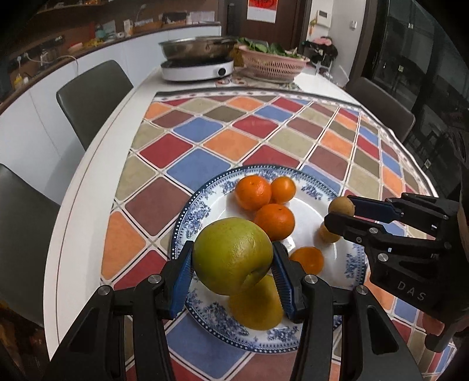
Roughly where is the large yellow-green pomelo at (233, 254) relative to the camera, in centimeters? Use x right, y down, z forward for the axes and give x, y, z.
(0.1, 2.8, 8.8)
